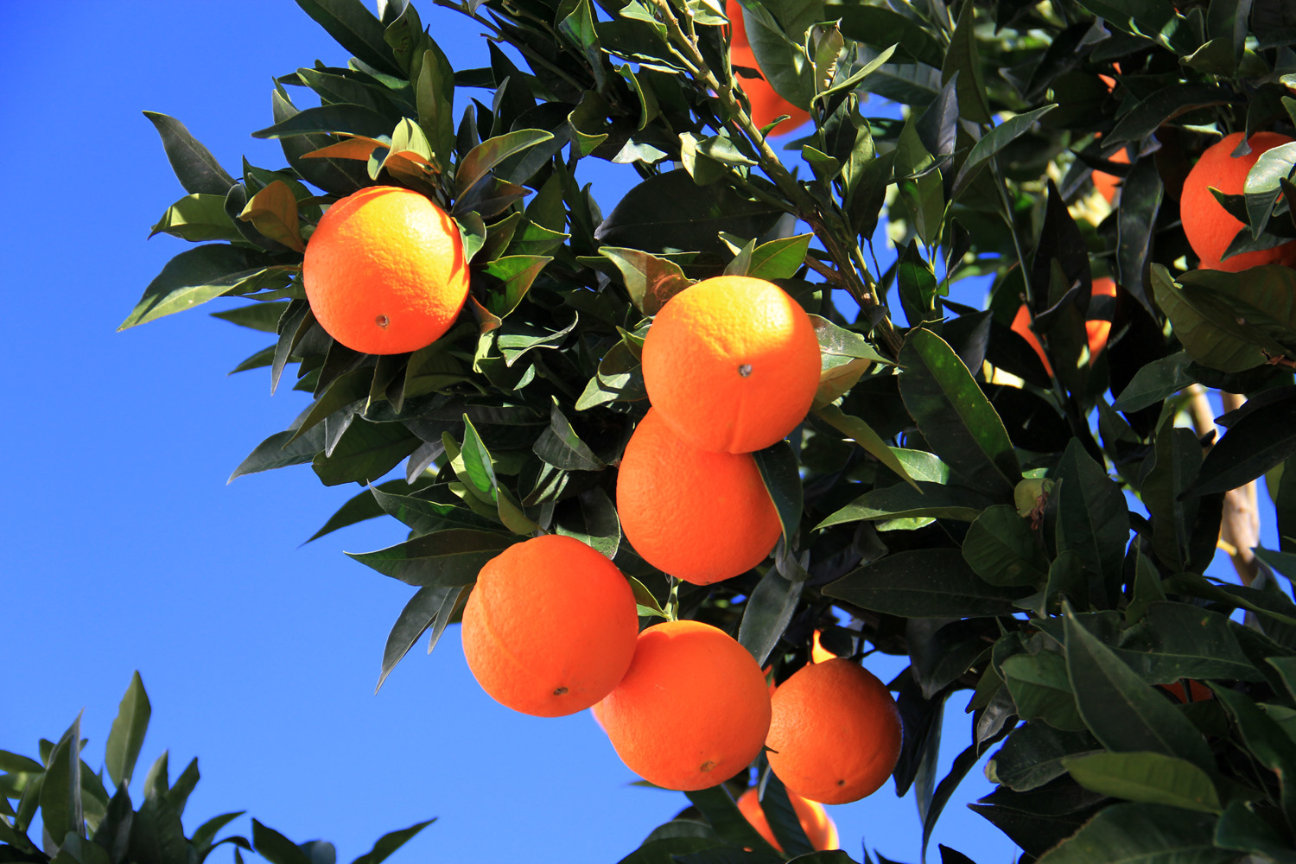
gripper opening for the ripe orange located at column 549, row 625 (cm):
8
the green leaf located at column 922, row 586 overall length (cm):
9
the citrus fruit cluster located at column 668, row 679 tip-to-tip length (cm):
20
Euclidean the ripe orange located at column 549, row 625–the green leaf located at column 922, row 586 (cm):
19
